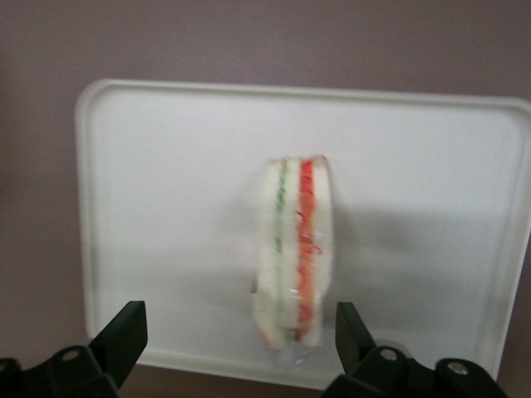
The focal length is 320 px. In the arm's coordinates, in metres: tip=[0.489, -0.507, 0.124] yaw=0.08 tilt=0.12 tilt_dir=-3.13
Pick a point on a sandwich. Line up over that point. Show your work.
Sandwich: at (292, 253)
Where the gripper would land: (259, 267)
Offset right in the image ~ 0.023 m
Offset up in the image ~ 0.010 m
Image right, in the arm's axes = (cos(yaw), sin(yaw)) = (cos(0.08), sin(0.08)) = (0.997, 0.080)
Image up, in the arm's axes = (-sin(yaw), cos(yaw)) = (-0.080, 0.997)
Move = offset right * image right + offset up * image up = 0.023 * (0.997, 0.080) + 0.010 * (-0.080, 0.997) = (0.022, 0.012) m
Goal = tip + move = (0.489, -0.507) + (0.022, 0.012) = (0.511, -0.495) m
Distance to move = sqrt(0.022**2 + 0.012**2) = 0.025 m
Lined up before moving (within 0.02 m)? 0.025 >= 0.02, so no
